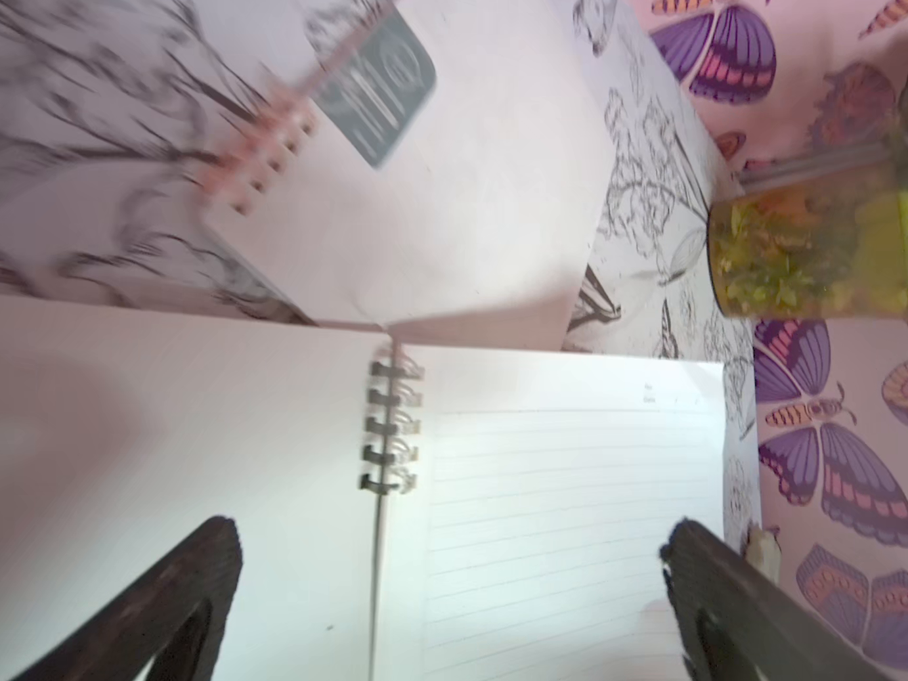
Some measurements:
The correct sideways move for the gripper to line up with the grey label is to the left.
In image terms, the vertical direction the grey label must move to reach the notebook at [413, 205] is down.
